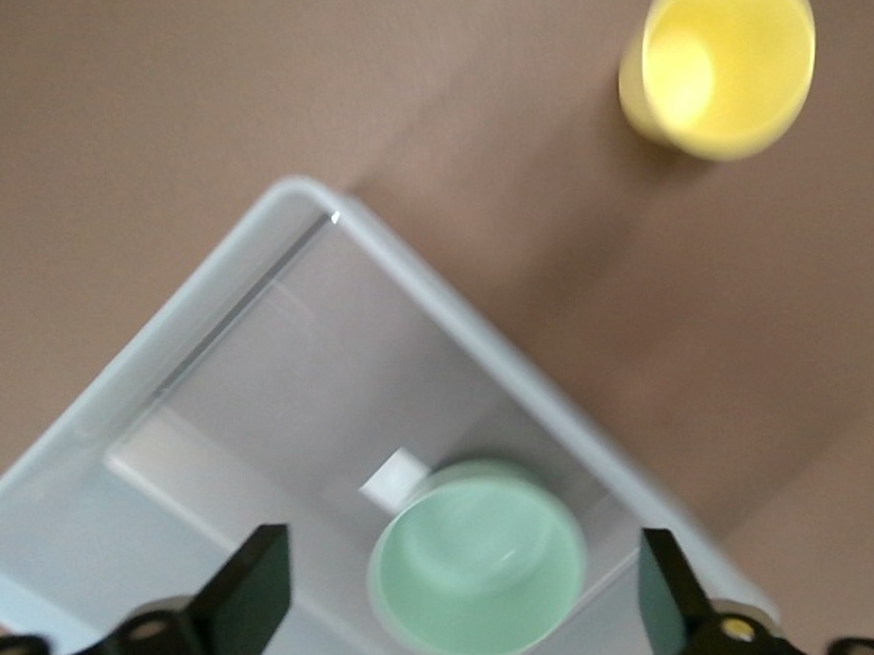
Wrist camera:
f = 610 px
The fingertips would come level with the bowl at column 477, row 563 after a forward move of 0.22 metres.
